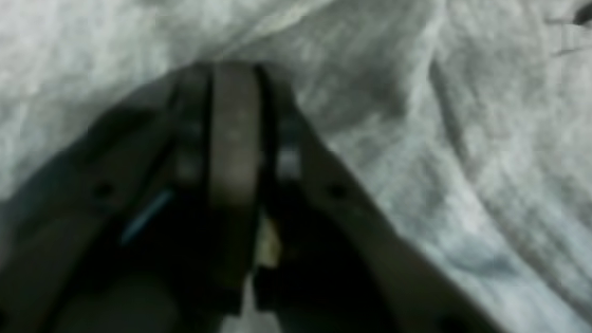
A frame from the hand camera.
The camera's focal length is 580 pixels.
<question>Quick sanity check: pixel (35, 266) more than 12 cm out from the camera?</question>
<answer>No</answer>
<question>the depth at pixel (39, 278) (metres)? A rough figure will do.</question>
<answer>Maybe 0.07 m.</answer>
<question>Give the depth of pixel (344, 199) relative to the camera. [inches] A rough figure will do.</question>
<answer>It's 3 in away.</answer>
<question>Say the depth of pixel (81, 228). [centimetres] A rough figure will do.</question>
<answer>Depth: 8 cm.</answer>
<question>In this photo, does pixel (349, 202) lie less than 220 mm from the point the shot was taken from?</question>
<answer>Yes</answer>
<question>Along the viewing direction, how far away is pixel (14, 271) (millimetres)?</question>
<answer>Depth: 67 mm.</answer>
